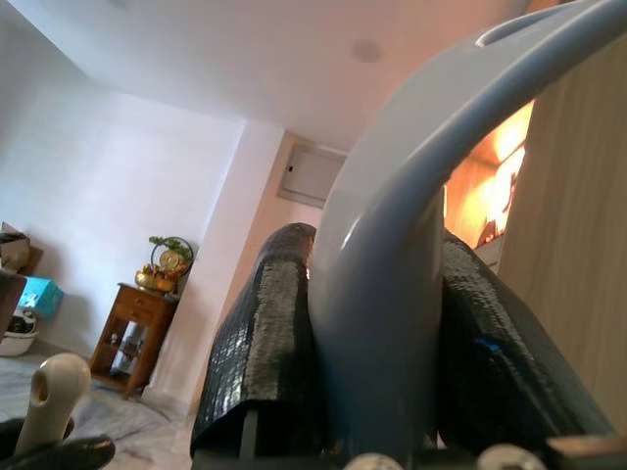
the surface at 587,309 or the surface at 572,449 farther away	The surface at 587,309.
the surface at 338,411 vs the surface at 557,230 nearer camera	The surface at 338,411.
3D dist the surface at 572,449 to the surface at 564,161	37.5 inches.
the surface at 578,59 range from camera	3.4 inches.
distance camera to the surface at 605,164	33.4 inches.
